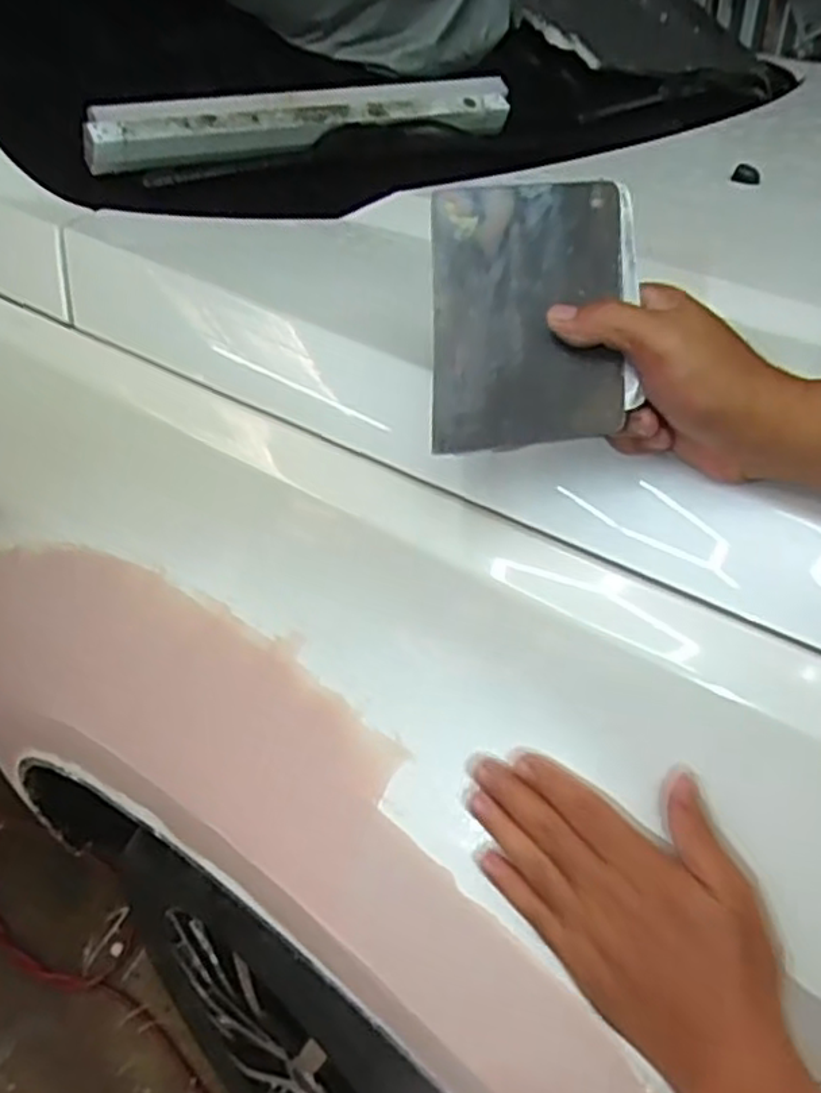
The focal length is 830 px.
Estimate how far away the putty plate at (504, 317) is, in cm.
42.1
